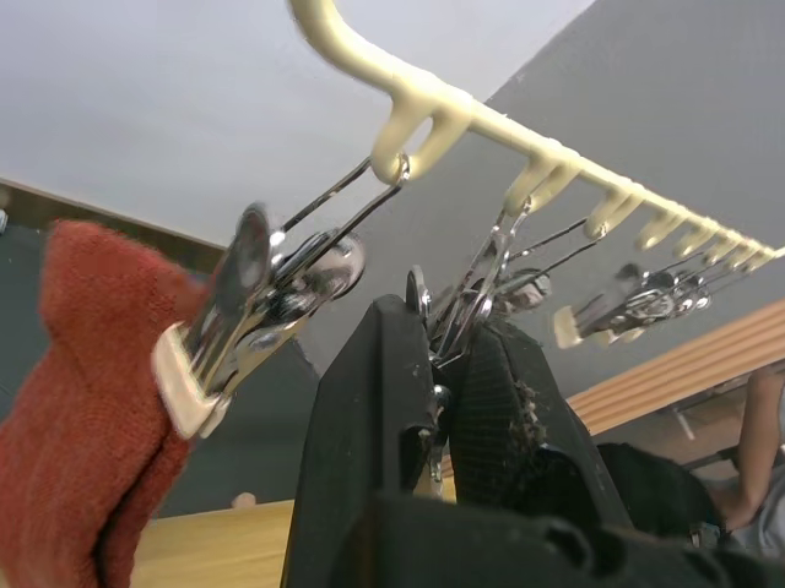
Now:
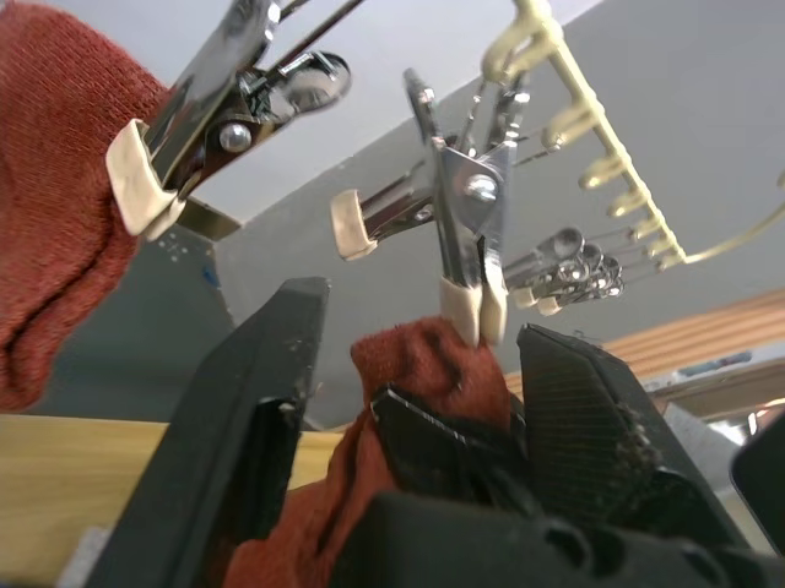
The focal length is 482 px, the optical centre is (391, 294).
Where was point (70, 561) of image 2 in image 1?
out of view
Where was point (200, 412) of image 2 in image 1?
on the gripper
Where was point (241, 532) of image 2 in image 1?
on the gripper
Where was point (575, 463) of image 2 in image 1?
on the gripper
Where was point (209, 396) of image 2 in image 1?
on the gripper
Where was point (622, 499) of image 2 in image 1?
on the gripper
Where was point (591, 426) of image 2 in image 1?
on the gripper
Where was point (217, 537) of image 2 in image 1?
on the gripper
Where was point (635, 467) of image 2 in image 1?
on the gripper
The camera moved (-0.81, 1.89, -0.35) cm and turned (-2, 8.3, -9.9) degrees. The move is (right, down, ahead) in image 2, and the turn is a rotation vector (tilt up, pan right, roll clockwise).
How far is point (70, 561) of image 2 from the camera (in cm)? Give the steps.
In image 1: out of view, so can't triangulate
Depth by eye: about 22.9 cm
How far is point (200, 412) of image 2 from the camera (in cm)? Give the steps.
In image 1: it moves with the camera, so can't triangulate
Depth by eye: about 6.0 cm
